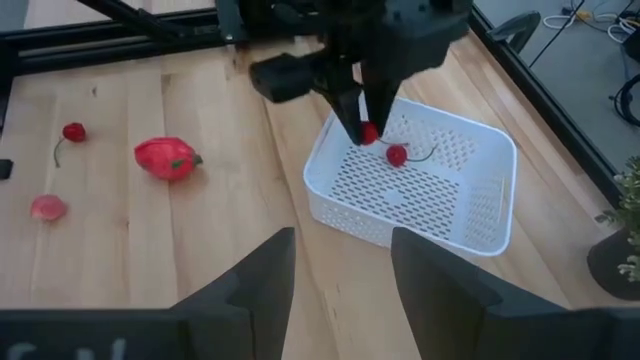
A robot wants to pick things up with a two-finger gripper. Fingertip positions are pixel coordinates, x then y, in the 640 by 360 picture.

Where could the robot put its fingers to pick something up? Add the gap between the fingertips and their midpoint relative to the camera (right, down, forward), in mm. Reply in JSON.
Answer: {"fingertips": [[65, 122], [90, 150]], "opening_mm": 63, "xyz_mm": [-304, -59, 407]}

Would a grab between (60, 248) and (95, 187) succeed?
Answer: No

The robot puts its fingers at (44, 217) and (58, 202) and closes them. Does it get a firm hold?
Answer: No

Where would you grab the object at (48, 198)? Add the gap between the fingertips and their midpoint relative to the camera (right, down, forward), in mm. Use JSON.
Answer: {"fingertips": [[32, 228], [69, 192]], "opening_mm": 49, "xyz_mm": [-295, 31, 357]}

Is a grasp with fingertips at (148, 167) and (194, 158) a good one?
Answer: No

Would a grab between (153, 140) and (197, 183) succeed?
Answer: Yes

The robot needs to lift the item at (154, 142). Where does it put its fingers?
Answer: [[133, 168], [209, 158]]

